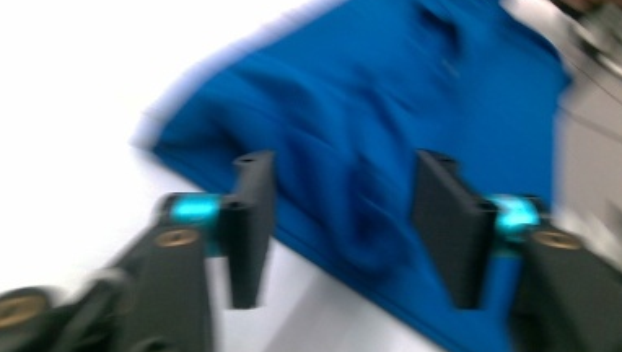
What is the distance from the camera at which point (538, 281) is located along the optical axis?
0.218 ft

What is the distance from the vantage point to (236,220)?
8.3 cm

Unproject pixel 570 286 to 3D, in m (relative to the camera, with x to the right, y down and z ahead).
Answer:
(0.045, 0.019, 0.061)

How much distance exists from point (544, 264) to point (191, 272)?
0.065m

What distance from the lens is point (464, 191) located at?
0.089m

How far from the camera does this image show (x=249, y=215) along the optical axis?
8.3 cm

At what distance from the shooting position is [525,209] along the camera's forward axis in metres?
0.084

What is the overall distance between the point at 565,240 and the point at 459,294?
27 millimetres

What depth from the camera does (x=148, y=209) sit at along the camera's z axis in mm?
142

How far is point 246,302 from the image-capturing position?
9.0 centimetres

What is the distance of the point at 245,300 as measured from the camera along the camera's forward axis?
0.090 meters

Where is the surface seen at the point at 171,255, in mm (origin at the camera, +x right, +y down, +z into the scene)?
(-26, 15, 66)

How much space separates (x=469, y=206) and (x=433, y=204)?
0.74 inches

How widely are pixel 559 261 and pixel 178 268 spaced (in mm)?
71

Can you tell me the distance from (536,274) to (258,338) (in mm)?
105

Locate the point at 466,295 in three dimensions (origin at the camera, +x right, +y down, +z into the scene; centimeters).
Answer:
(3.9, 3.0, 8.7)

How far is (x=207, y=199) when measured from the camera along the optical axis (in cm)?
8.6
